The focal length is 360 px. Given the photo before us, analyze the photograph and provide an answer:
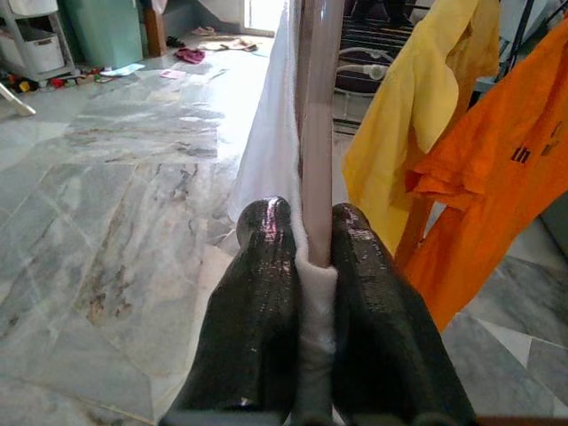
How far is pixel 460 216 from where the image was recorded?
0.489 meters

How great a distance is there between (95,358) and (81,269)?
0.281 m

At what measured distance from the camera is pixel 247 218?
79 millimetres

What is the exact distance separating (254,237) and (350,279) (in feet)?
0.067

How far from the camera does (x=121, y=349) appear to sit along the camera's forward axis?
830mm

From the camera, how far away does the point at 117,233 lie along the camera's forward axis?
1098 millimetres

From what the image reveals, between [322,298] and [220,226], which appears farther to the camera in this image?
[220,226]

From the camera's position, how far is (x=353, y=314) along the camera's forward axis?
6.1 centimetres

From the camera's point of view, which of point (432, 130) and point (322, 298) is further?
point (432, 130)

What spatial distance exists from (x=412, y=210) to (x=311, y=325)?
0.493m

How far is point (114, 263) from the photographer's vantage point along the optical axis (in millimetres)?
1011

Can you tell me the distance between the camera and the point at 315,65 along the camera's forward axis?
83 mm

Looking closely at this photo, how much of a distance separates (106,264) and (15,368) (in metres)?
0.305

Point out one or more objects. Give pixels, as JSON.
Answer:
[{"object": "hanger", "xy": [317, 133]}]

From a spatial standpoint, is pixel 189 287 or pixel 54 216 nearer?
pixel 189 287

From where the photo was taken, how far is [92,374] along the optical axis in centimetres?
78.5

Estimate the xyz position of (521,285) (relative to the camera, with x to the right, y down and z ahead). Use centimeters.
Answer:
(71.6, 23.1, 108.4)

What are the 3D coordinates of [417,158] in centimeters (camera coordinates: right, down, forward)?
(16.8, -6.4, 45.4)
